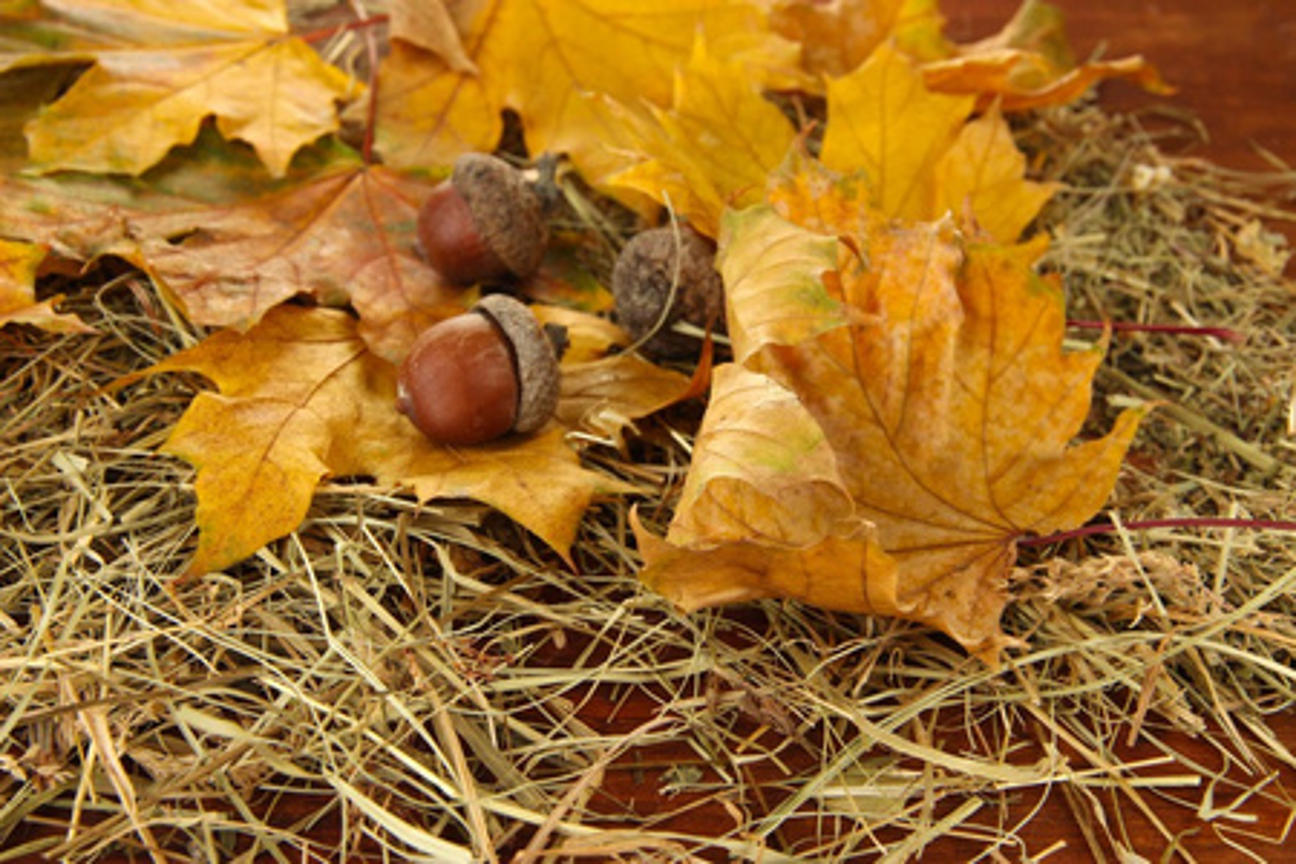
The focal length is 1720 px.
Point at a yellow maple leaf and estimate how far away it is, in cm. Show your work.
Location: (897, 427)
Opposite edges: (793, 594), (1000, 249)
Size in pixels = sqrt((1000 - 793)^2 + (594 - 249)^2) = 402 px
Actual size: about 6.3 cm
Depth = focal length * actual size / size in pixels = 1720 * 6.3 / 402 = 27.0 cm
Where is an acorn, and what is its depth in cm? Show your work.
Location: (482, 375)
Opposite edges: (401, 410), (554, 344)
Size in pixels = sqrt((554 - 401)^2 + (410 - 344)^2) = 167 px
Actual size: about 2.7 cm
Depth = focal length * actual size / size in pixels = 1720 * 2.7 / 167 = 27.8 cm
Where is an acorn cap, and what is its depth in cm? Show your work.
Location: (528, 361)
Opposite edges: (505, 295), (545, 421)
Size in pixels = sqrt((545 - 505)^2 + (421 - 295)^2) = 132 px
Actual size: about 2.1 cm
Depth = focal length * actual size / size in pixels = 1720 * 2.1 / 132 = 27.4 cm
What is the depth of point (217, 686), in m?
0.25
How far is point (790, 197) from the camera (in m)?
0.28
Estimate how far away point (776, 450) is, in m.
0.24
